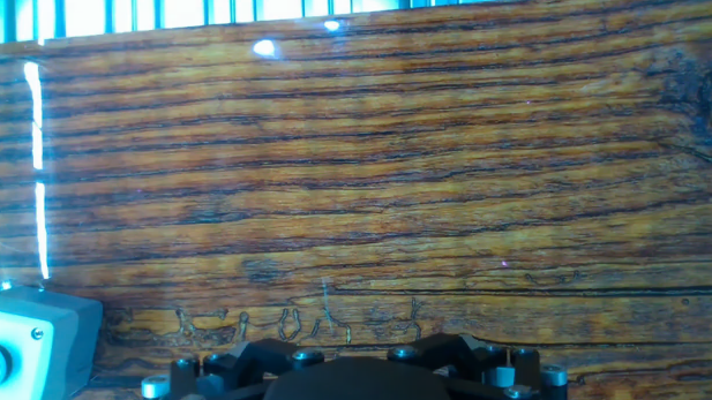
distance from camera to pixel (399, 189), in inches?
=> 16.7in
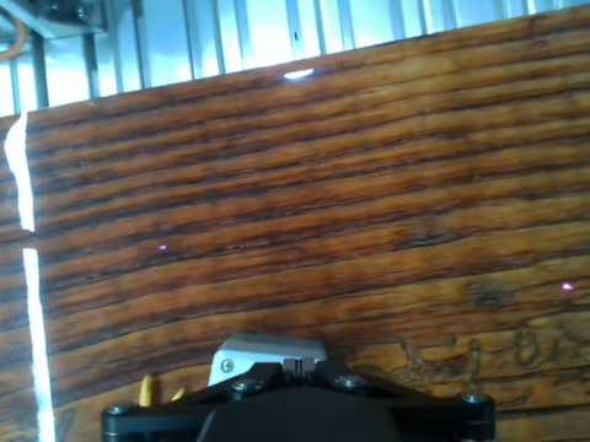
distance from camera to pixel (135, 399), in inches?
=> 16.5in
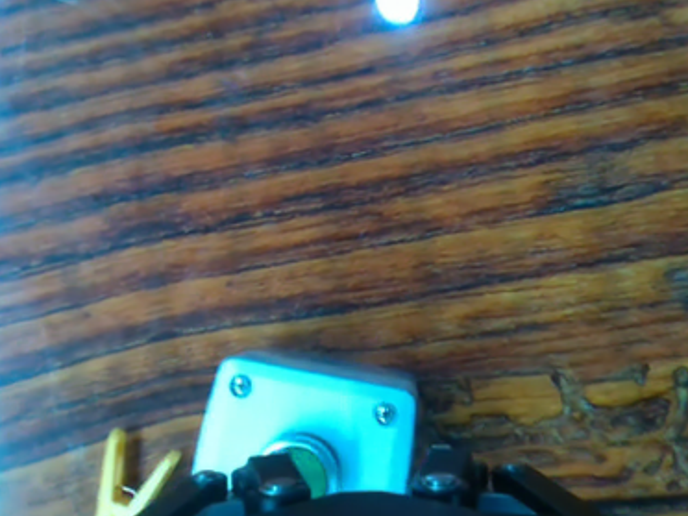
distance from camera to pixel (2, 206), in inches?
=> 15.3in
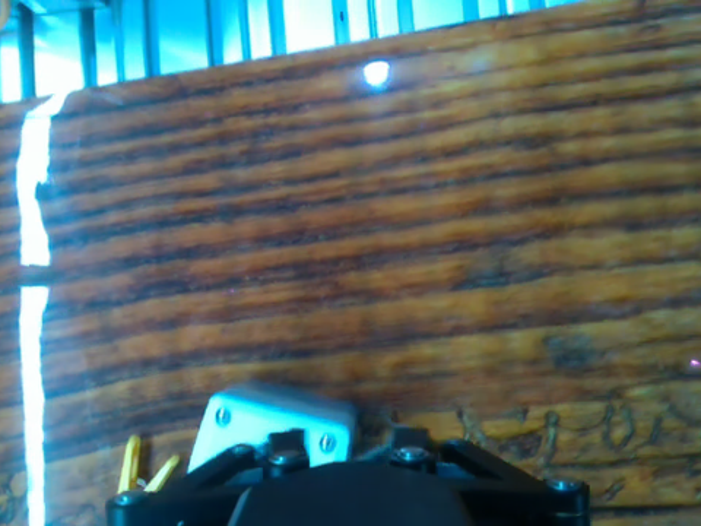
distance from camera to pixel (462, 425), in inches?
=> 15.2in
